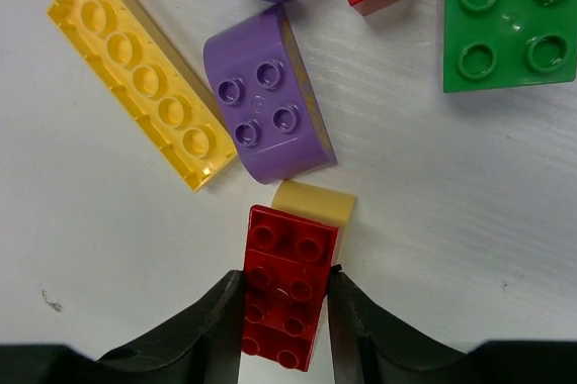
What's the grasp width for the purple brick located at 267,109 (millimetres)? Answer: 33 mm
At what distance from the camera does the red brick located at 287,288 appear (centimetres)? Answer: 14 cm
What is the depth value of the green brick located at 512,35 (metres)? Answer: 0.10 m
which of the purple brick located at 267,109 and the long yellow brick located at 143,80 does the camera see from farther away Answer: The long yellow brick
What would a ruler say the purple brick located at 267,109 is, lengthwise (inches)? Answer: 2 in
